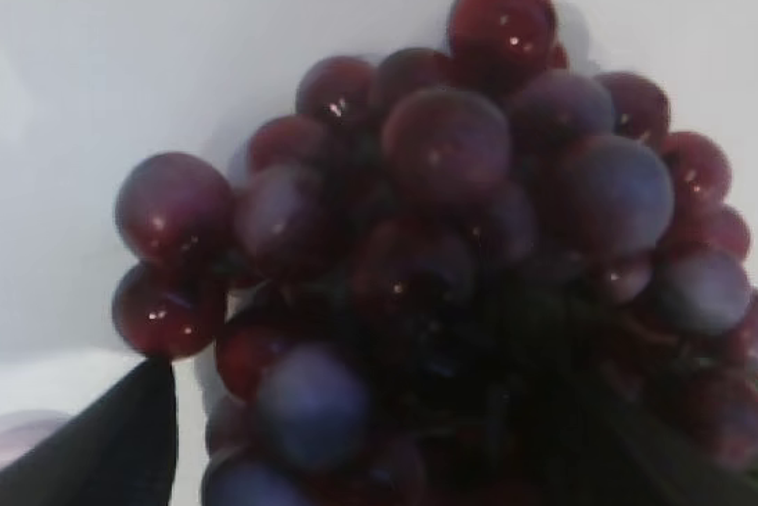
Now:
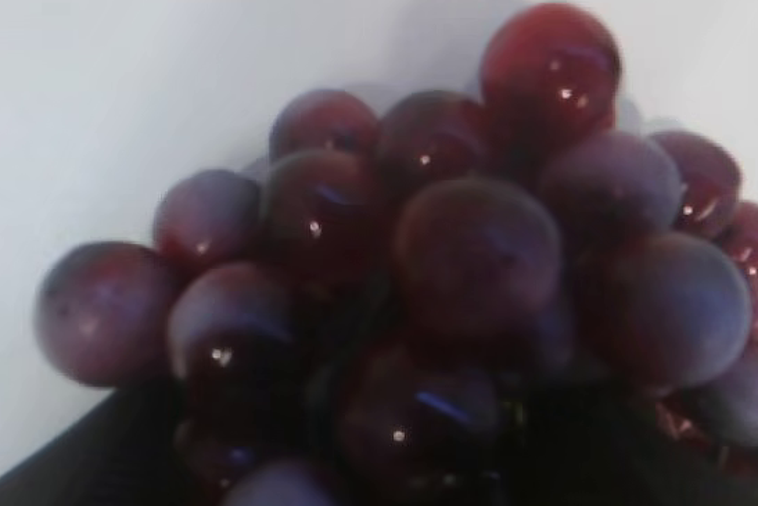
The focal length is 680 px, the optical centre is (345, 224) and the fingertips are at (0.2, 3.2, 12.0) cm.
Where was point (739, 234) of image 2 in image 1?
[682, 158]
